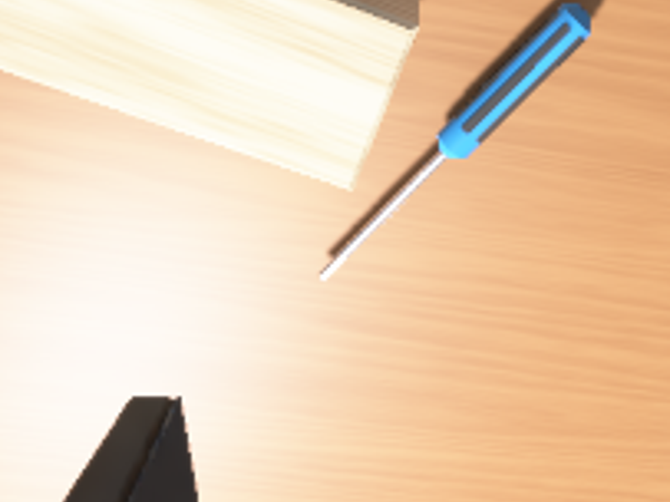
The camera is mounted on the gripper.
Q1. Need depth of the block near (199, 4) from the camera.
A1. 21.1 centimetres

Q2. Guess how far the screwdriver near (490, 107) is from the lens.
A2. 27.0 centimetres

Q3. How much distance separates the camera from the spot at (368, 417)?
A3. 34.5 centimetres

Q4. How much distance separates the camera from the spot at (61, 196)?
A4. 30.9 centimetres

